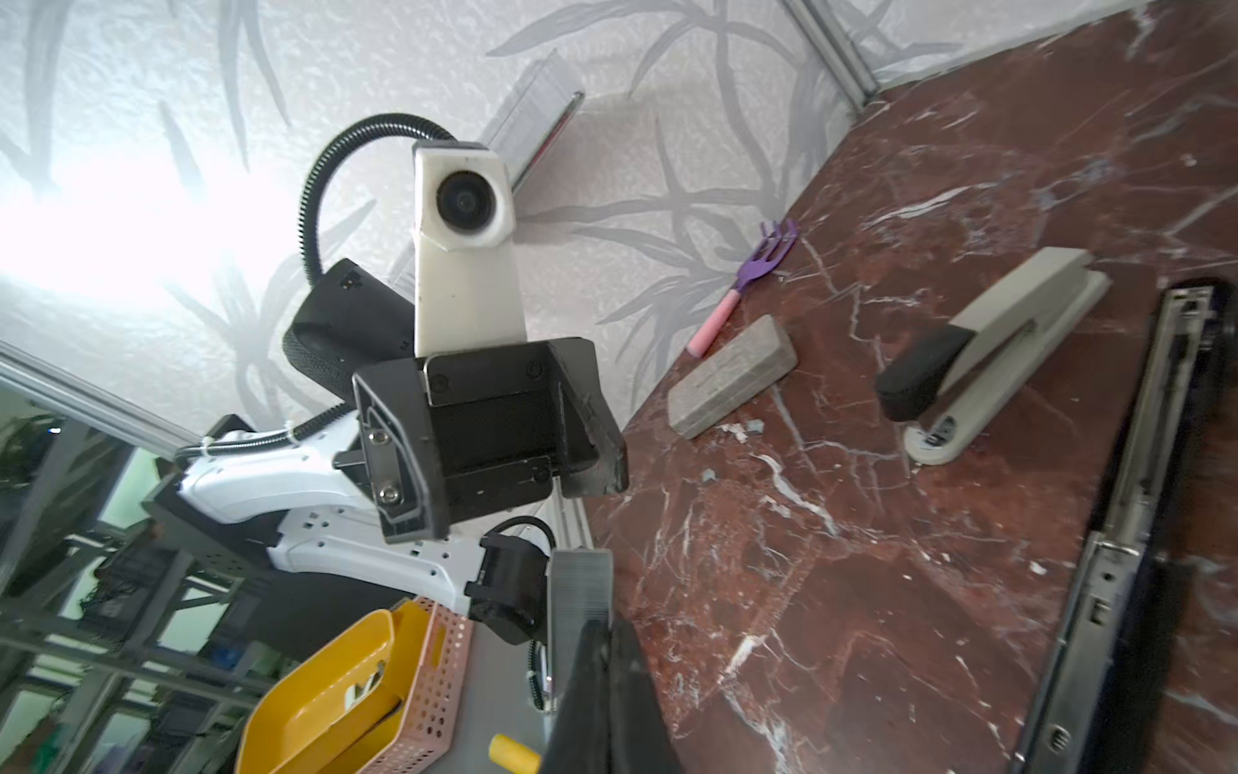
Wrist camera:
I'd like the distance from the camera to the grey-silver staple block. About 472 mm.
Jaw opening for the grey-silver staple block? Maybe 66 mm.
wondering how long the grey-silver staple block is 165 mm end to end.
